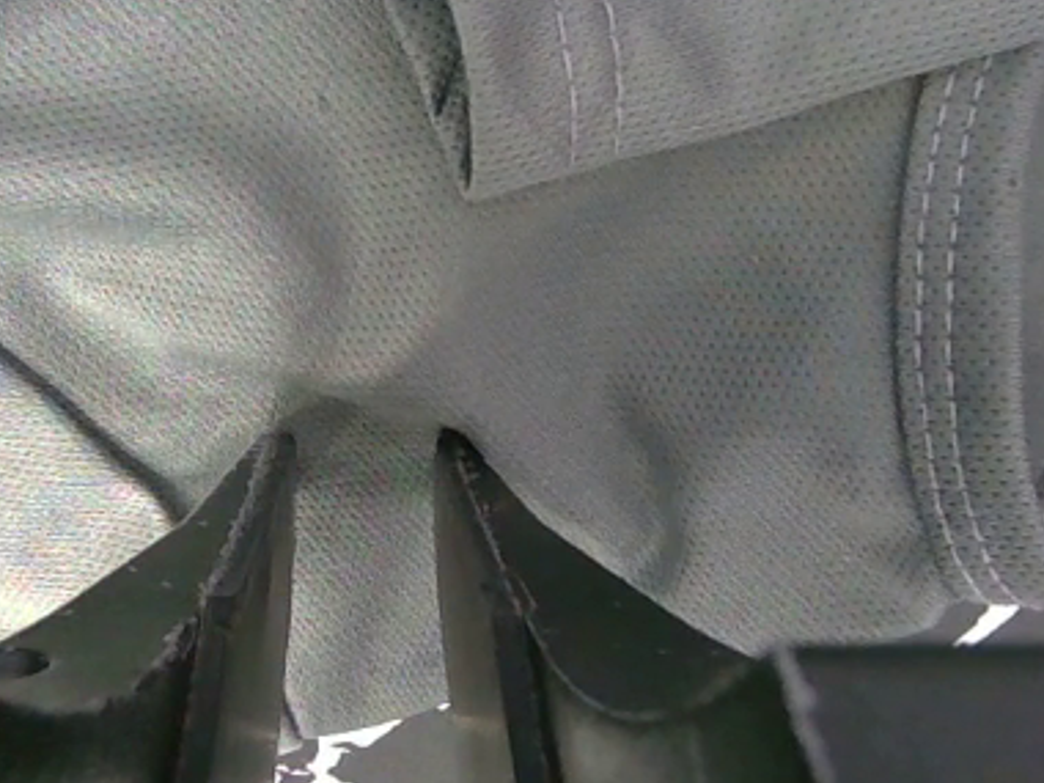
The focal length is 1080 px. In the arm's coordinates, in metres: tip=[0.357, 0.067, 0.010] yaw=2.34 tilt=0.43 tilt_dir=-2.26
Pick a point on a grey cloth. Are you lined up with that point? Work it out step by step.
Grey cloth: at (37, 78)
Spot straight below the gripper: (362, 448)
Offset right in the picture ≈ -0.039 m
Offset up in the picture ≈ 0.053 m
Picture right, in the arm's axes = (cos(yaw), sin(yaw)) = (cos(2.34), sin(2.34)) = (-0.696, 0.718)
Picture up, in the arm's axes = (-sin(yaw), cos(yaw)) = (-0.718, -0.696)
Move = offset right · picture right + offset up · picture up = -0.039 · (-0.696, 0.718) + 0.053 · (-0.718, -0.696) = (-0.011, -0.065) m
New position = tip + move = (0.357, 0.067) + (-0.011, -0.065) = (0.346, 0.002) m
Distance to move = √((-0.011)² + (-0.065)²) = 0.066 m
Lined up (within 0.02 m)? 0.066 ≥ 0.02, so no
